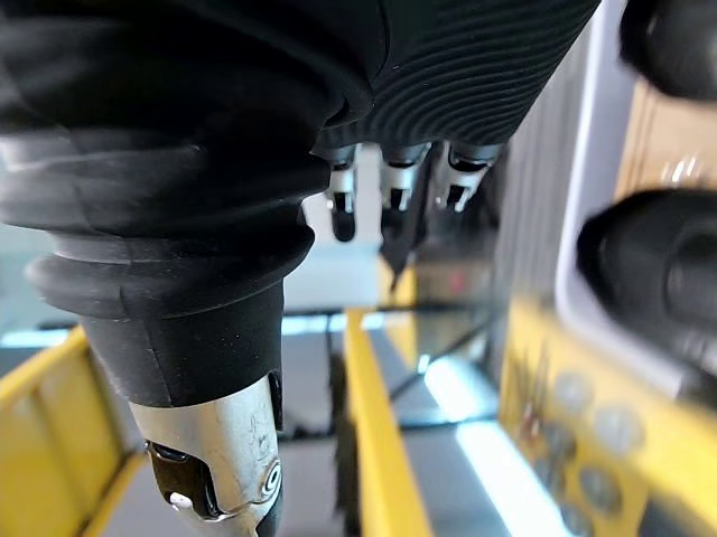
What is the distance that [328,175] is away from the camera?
72 mm

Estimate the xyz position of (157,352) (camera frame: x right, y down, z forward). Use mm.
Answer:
(-36, 14, 64)

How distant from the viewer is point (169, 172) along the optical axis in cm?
4.8

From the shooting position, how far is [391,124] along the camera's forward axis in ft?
0.278

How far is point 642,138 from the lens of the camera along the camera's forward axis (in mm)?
235

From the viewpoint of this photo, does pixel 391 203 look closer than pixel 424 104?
No

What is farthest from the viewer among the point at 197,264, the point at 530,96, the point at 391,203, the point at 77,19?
the point at 391,203

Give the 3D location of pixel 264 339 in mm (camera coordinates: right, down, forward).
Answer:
(-19, 13, 74)

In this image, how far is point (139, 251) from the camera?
0.055 metres

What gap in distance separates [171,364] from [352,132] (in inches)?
2.75

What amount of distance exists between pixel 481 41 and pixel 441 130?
2.7cm

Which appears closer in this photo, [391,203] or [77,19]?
[77,19]

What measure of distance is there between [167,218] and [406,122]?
2.40 inches

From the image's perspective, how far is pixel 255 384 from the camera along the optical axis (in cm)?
7.8

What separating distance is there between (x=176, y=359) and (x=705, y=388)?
0.849ft

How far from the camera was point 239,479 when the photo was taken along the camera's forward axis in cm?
8.5

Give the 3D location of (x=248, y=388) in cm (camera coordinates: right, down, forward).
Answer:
(-2.3, 2.4, 7.7)

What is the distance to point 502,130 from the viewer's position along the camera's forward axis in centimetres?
9.2

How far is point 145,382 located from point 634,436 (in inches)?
30.51

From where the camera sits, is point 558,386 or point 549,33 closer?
point 549,33

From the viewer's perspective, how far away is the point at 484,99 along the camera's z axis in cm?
7.7

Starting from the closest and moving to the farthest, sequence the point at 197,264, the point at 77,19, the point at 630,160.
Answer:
the point at 77,19 → the point at 197,264 → the point at 630,160
